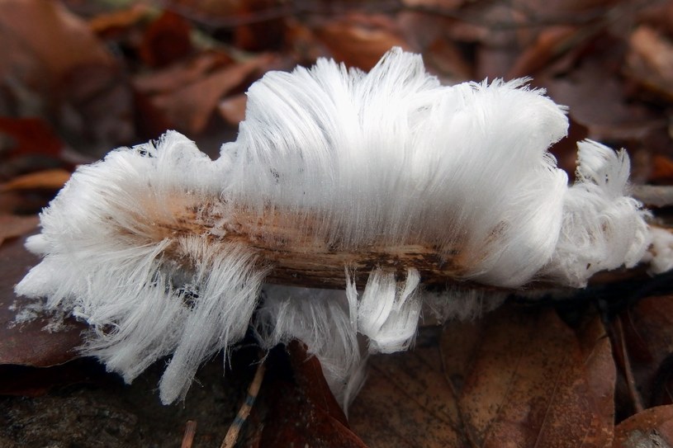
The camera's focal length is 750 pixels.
(1) How far away does the thin stick at x=627, y=369 sit from the point where this was shot?
Solution: It's roughly 0.157 metres from the lens.
(2) The crumpled leaf at x=206, y=94 and the thin stick at x=627, y=369: distance?
Solution: They're about 0.158 metres apart.
